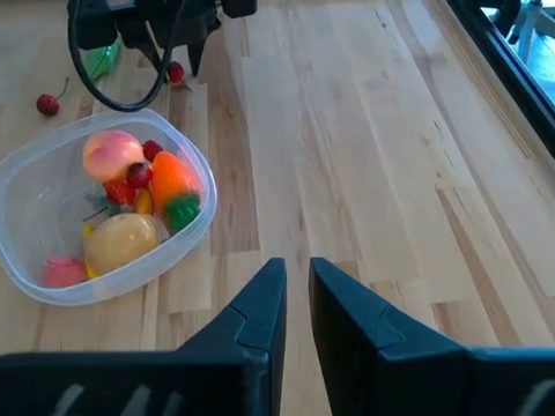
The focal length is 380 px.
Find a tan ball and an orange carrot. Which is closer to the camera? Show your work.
Tan ball: pixel (123, 236), depth ~ 28.7 cm
Orange carrot: pixel (175, 177), depth ~ 33.1 cm
Compare the depths: 28.7 < 33.1
Answer: tan ball
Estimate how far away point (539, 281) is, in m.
0.317
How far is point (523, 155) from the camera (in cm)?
39.8
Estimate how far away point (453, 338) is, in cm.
29.0
